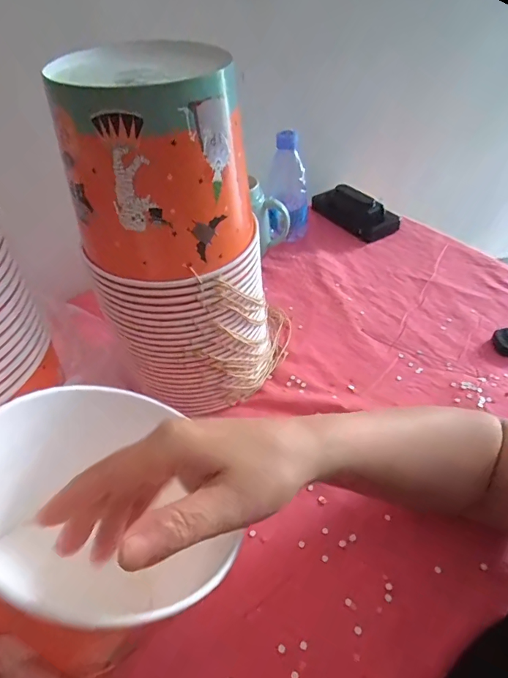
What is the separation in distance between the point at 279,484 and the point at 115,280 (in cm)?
22.1

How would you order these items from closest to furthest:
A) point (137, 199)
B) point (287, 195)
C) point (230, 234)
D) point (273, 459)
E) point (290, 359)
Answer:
point (273, 459), point (137, 199), point (230, 234), point (290, 359), point (287, 195)

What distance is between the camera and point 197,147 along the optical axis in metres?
0.28

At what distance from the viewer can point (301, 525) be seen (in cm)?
36.8

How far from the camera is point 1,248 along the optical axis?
12.29 inches

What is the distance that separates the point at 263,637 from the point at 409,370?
1.014ft

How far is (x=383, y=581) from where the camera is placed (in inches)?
13.24

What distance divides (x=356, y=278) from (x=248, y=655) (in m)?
0.47

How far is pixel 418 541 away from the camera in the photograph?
355 mm

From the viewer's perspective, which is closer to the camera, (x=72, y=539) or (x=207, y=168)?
(x=72, y=539)

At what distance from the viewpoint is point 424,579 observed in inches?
13.15

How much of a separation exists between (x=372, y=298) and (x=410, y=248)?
0.510 feet

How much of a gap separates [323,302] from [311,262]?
8.9cm

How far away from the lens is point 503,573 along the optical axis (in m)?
0.34

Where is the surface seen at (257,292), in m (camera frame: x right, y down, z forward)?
(0.003, -0.046, 0.417)

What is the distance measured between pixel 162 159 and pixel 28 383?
0.21m

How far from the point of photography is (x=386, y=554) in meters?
0.35

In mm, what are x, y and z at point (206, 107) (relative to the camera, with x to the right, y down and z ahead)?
(-31, -151, 275)

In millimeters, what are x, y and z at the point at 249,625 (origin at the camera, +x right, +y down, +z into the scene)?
(-4, 217, 317)

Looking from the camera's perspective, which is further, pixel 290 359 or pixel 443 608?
pixel 290 359

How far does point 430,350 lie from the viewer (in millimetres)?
511

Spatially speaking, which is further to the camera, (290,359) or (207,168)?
(290,359)

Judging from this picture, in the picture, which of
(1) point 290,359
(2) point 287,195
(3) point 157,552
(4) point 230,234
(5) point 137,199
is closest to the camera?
(3) point 157,552
